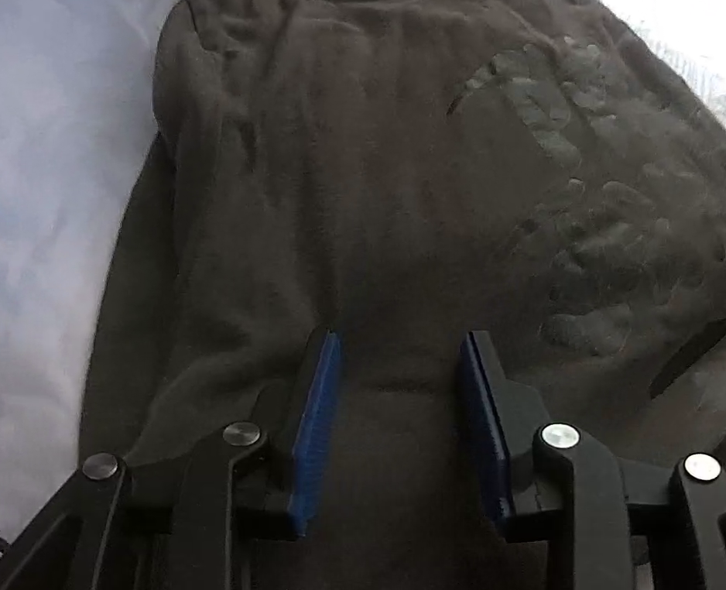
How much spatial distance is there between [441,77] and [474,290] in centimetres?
9.2

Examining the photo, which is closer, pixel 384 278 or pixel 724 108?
pixel 384 278

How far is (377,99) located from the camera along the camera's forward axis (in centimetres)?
16.0

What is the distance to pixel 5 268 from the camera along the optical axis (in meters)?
0.128

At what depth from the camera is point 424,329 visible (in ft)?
0.396

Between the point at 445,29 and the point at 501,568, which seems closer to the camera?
the point at 501,568

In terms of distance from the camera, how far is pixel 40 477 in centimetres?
10.2

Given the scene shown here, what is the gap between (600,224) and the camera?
128mm

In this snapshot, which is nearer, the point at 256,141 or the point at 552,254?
the point at 552,254

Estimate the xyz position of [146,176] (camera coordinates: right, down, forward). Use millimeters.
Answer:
(-78, -40, 153)

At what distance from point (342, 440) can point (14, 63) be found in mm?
225

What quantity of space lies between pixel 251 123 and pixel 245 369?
0.085 metres

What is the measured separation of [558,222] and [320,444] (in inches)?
3.62

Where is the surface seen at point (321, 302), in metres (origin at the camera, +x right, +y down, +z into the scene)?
(-0.011, 0.002, 0.124)

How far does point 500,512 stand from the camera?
0.069m

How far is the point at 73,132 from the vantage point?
16.0 cm

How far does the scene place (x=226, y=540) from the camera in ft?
0.193

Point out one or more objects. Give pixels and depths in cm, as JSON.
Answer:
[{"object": "dark grey shirt", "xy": [404, 178], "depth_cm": 14.2}]
